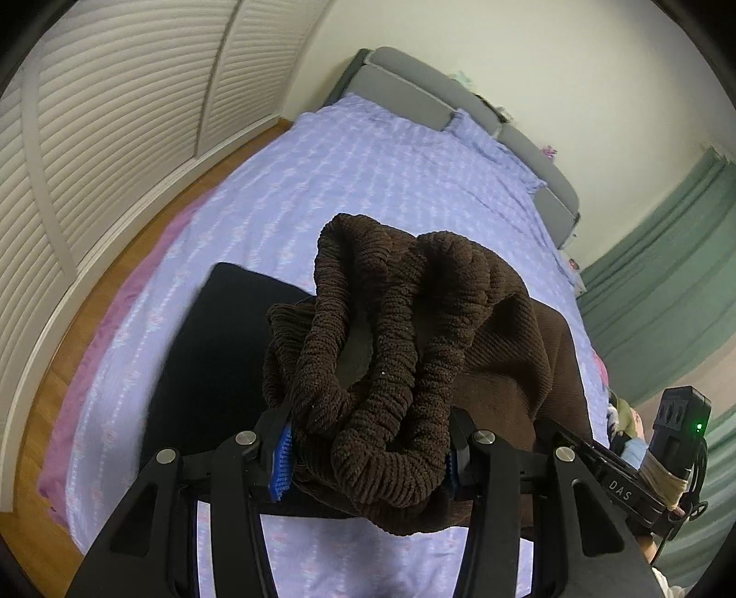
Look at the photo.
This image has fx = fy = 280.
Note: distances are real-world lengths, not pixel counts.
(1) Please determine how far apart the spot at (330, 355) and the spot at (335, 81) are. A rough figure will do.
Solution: 2.1 metres.
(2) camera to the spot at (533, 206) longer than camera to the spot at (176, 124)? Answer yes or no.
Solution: Yes.
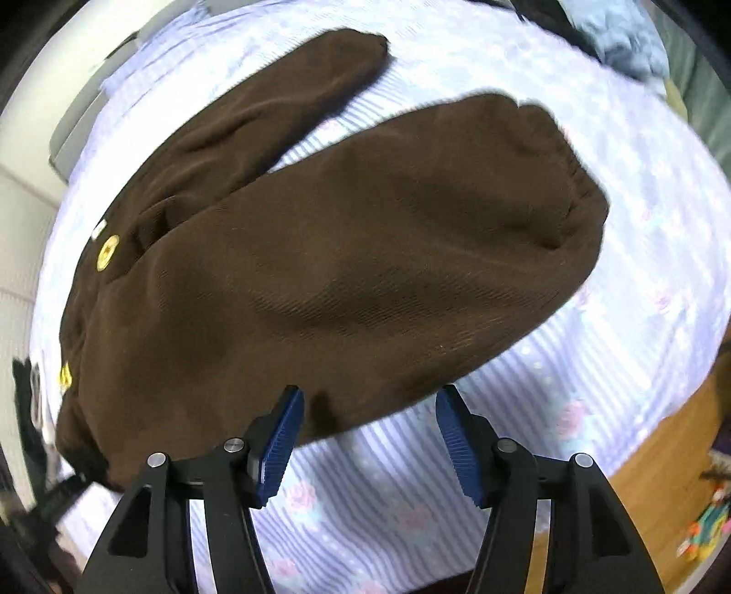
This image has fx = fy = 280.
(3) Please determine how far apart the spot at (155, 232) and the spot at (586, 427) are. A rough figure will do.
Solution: 0.4 metres.
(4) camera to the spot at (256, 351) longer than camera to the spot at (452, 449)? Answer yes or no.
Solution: Yes.
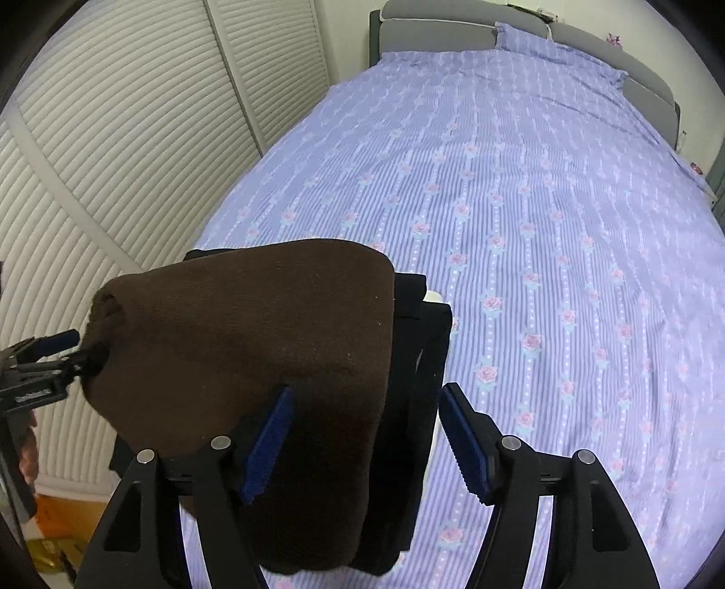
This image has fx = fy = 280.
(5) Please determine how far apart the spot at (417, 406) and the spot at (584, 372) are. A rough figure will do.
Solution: 0.2 metres.
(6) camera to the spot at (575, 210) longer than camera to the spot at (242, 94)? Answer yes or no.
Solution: No.
